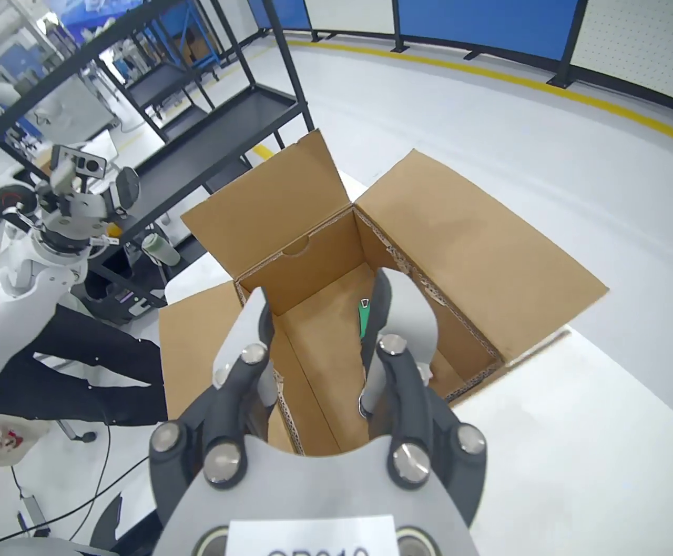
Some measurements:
- Between the point at (343, 93) and the point at (563, 31), what's closest to the camera?
- The point at (563, 31)
- The point at (139, 95) closer than the point at (415, 112)? (yes/no)
- Yes
- Let me know the depth of the point at (408, 430).
- 6 centimetres
